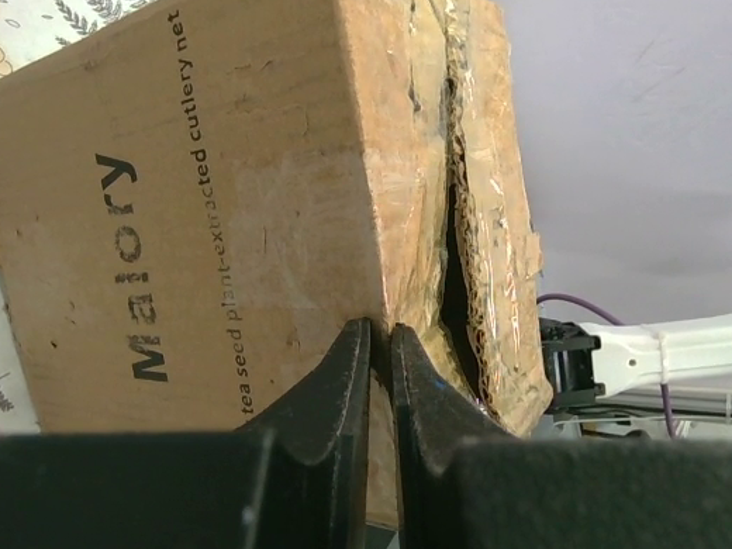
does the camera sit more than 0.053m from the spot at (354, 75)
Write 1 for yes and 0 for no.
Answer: 1
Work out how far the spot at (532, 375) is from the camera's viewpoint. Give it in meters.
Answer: 0.210m
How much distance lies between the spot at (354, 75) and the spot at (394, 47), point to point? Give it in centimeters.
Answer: 2.2cm
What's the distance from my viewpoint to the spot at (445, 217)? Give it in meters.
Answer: 0.168m
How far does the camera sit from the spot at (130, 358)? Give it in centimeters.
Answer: 21.1cm
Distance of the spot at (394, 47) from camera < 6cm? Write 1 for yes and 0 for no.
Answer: 0
